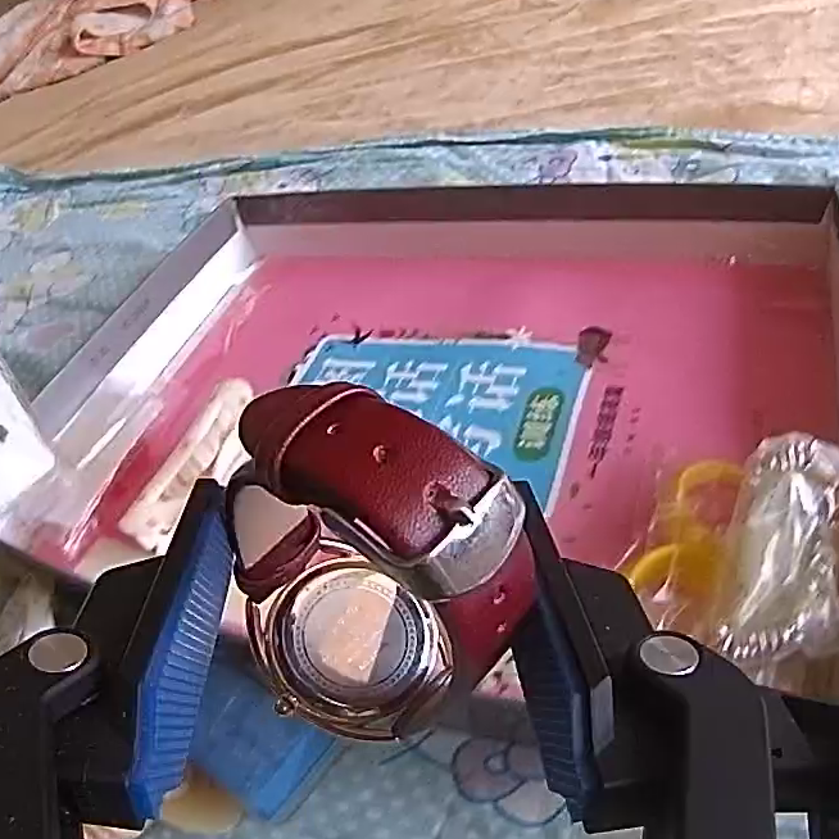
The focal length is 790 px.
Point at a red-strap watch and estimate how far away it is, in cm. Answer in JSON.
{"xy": [385, 562], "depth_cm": 9.6}
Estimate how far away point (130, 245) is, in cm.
47.9
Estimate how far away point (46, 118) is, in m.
0.828
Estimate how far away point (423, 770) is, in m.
0.187
